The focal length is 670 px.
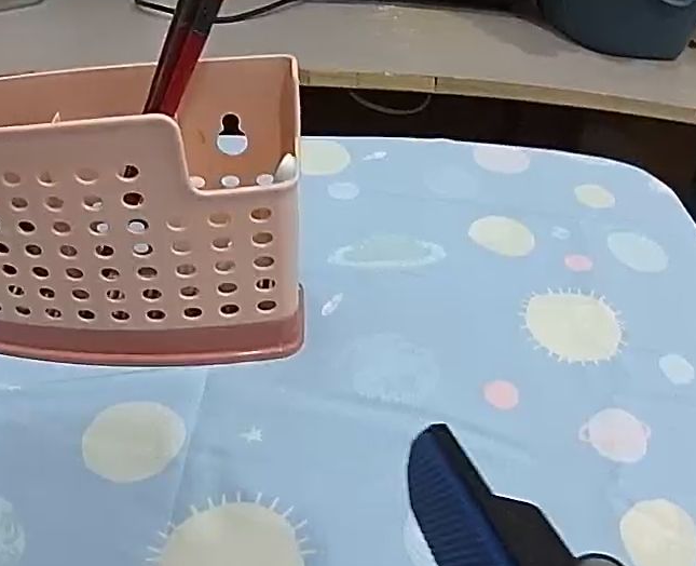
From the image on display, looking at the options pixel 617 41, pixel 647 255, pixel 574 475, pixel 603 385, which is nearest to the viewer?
pixel 574 475

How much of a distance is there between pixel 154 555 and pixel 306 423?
98 millimetres

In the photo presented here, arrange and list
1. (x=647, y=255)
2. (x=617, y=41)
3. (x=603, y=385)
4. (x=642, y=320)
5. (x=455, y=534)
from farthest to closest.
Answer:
(x=617, y=41) → (x=647, y=255) → (x=642, y=320) → (x=603, y=385) → (x=455, y=534)

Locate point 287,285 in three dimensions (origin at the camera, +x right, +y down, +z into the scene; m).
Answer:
(-0.030, 0.001, 0.337)

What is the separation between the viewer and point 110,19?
2.256 ft

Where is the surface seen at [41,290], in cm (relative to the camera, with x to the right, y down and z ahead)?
(-15.8, 0.4, 32.1)

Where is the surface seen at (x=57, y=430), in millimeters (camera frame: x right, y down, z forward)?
(-143, 76, 307)

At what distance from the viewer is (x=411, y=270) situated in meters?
0.418

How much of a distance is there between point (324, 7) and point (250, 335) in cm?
51.2

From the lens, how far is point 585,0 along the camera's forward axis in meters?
0.647

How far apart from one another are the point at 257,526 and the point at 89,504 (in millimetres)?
78

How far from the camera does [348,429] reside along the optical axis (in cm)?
32.0

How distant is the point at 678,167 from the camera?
75.6cm

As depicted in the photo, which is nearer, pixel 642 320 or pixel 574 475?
pixel 574 475

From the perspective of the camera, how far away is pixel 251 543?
0.270m

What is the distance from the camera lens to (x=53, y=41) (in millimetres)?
636

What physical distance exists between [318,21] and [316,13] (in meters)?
0.027

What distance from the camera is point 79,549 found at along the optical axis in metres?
0.259

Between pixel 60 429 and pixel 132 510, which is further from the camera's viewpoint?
pixel 60 429

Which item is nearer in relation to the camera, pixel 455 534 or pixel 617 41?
pixel 455 534

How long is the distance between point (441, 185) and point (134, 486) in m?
0.318

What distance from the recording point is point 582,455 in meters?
0.313

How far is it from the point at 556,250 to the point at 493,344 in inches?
4.34
